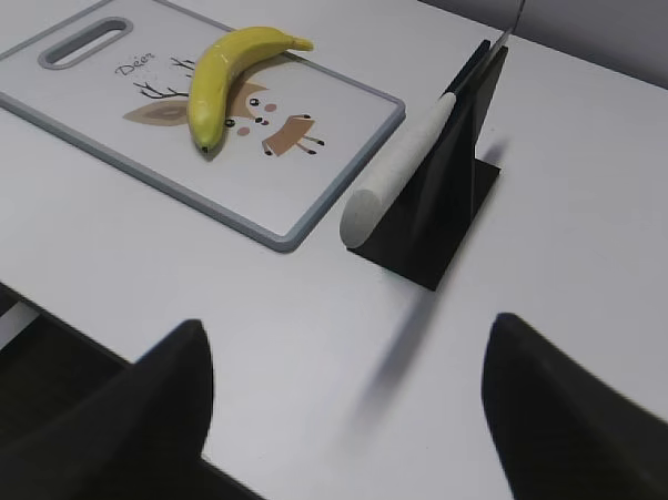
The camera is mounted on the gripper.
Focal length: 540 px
To center on the board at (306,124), the arm must translate left.
The approach depth from the fingertips to the board is about 422 millimeters.
